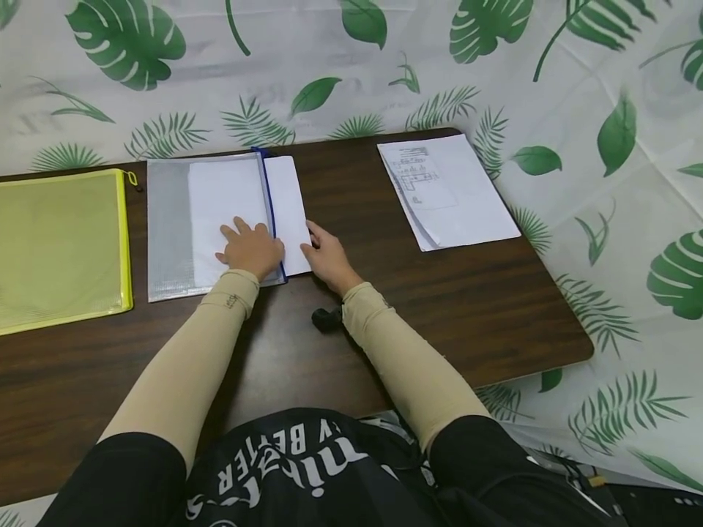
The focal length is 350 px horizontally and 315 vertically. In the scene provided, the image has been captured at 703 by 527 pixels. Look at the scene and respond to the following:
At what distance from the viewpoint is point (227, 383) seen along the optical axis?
0.526 m

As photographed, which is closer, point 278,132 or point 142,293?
point 142,293

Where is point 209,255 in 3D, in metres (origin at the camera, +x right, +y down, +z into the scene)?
(-0.251, -0.017, 0.594)

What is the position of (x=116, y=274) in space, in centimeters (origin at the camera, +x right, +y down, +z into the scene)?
(-39.2, 2.0, 54.2)

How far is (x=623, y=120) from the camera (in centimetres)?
53.5

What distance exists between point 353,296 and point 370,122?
0.475 m

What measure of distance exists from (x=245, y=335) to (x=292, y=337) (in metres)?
0.079

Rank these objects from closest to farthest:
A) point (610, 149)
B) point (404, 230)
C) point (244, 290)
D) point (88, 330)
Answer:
point (244, 290), point (88, 330), point (610, 149), point (404, 230)

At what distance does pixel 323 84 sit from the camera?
65.0cm

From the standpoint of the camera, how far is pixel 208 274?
577mm

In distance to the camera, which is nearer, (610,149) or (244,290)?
(244,290)

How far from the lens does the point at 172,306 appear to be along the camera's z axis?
1.788 ft

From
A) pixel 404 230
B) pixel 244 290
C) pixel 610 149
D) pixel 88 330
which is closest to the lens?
pixel 244 290

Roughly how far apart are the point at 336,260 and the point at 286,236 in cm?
13.3

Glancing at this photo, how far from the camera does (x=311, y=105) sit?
0.685 m

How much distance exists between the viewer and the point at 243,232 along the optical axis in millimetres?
589

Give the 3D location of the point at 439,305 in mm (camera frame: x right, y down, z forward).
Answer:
(150, 80, 623)

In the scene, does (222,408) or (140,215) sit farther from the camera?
(140,215)

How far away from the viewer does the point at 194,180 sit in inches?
26.09

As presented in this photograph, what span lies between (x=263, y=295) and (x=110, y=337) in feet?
0.823

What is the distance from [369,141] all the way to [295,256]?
0.377m

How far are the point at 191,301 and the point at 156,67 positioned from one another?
1.368 feet

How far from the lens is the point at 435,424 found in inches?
16.16
